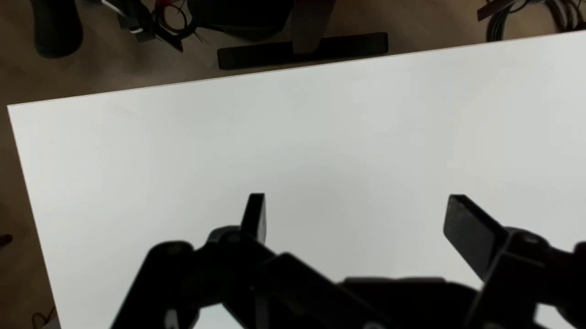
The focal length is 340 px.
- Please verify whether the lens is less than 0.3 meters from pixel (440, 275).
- No.
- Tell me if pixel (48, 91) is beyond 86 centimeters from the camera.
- Yes.
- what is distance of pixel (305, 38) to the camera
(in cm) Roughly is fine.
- I'd estimate 93 centimeters.
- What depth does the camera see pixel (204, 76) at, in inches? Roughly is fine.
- Somewhere near 50 inches.
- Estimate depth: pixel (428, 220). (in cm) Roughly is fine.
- 54 centimeters from the camera.
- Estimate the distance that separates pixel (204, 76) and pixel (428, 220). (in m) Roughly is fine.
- It's about 1.00 meters.
